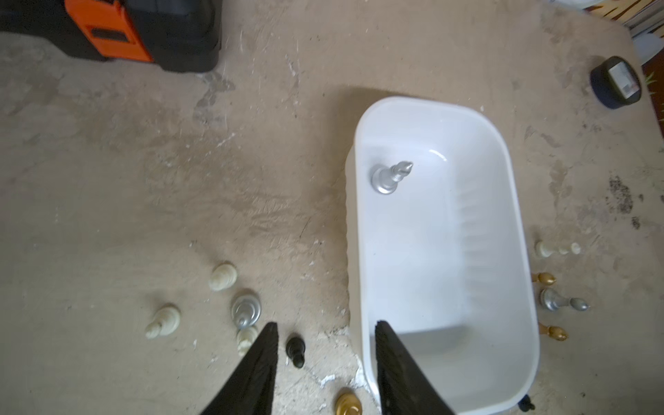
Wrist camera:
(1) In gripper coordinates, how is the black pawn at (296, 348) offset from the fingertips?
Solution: Left 2.9 cm, down 10.9 cm, forward 6.6 cm.
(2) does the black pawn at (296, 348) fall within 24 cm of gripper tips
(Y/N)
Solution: Y.
